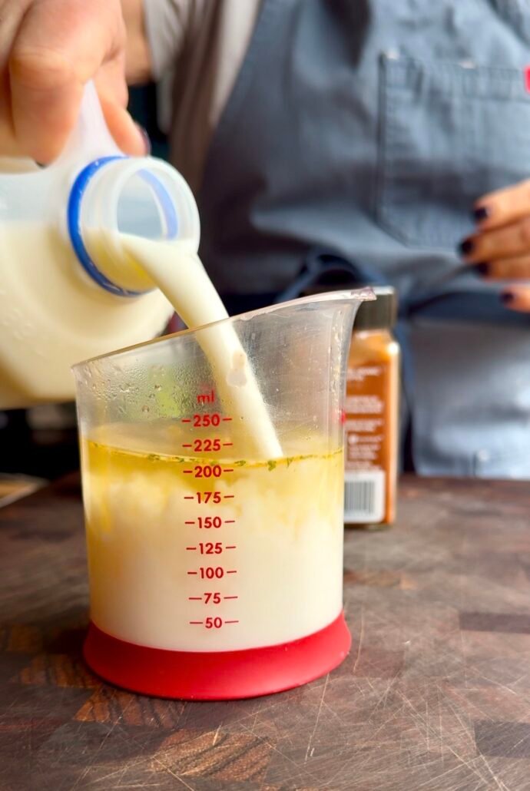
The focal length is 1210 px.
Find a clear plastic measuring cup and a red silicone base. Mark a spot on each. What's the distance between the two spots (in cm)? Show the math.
Clear plastic measuring cup: pixel (219, 505), depth ≈ 31.4 cm
Red silicone base: pixel (216, 665), depth ≈ 31.7 cm
Gap in the image plane ≈ 4.2 cm
Depth gap = 31.7 − 31.4 = 0.3 cm
Straight-line distance = √(gap in the image plane² + depth gap²) = √(4.2² + 0.3²) = 4.2 cm
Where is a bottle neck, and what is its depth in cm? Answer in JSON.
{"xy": [126, 213], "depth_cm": 37.1}
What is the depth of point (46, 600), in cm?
38.5
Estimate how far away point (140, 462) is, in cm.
31.6
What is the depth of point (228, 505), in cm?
31.4
